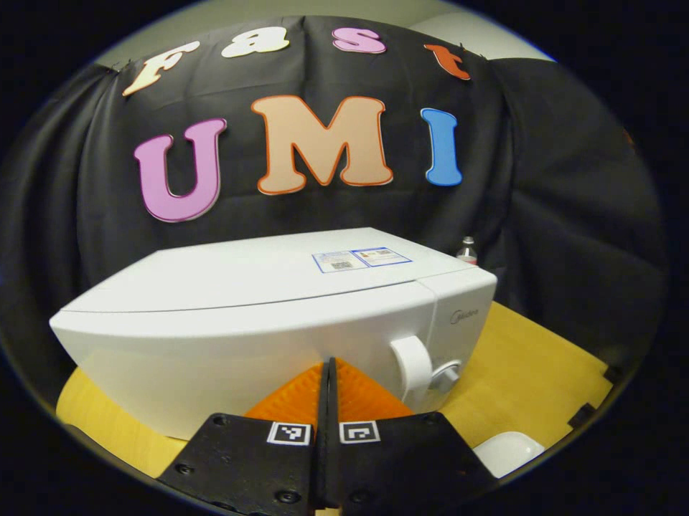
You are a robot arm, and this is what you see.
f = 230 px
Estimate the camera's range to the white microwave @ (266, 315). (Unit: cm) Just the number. 12.2
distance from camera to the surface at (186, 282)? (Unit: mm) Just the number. 168
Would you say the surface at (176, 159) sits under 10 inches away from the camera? no
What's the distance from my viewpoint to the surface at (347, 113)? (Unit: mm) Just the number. 491
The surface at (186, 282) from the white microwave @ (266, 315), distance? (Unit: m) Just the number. 0.107
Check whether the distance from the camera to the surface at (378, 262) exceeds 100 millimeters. yes
